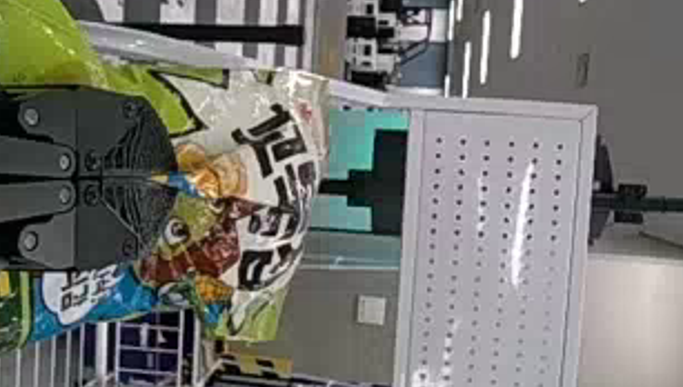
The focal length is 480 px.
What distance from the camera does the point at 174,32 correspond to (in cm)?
172.4

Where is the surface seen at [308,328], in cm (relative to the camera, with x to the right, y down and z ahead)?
(-15.8, 63.6, 229.9)

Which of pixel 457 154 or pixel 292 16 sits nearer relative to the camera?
pixel 457 154

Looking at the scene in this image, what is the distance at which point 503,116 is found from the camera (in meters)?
0.50

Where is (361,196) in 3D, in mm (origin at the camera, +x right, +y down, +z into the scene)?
(59, 9, 1440)

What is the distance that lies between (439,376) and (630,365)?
6.722ft

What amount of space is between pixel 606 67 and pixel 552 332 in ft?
11.68

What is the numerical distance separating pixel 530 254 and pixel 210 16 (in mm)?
3026

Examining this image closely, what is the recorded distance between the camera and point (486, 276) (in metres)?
0.53

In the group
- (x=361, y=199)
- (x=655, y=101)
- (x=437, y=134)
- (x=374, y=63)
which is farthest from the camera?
(x=374, y=63)

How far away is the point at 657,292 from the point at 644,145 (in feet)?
3.78

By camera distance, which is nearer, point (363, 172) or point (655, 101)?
point (363, 172)

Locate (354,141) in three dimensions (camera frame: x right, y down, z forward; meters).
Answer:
(0.064, -0.256, 2.346)

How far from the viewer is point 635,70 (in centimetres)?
305.3

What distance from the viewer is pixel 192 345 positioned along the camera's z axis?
6.415 ft

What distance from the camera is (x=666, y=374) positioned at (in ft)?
6.93

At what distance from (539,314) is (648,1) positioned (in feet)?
10.69

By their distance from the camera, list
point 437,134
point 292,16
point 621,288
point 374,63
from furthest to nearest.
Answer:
1. point 374,63
2. point 292,16
3. point 621,288
4. point 437,134

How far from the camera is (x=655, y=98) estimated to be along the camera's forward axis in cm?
279.8

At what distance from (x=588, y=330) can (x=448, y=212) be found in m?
1.98

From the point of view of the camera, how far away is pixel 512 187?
1.681 ft

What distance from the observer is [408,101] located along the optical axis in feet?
1.61

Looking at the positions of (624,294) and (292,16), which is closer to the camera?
(624,294)
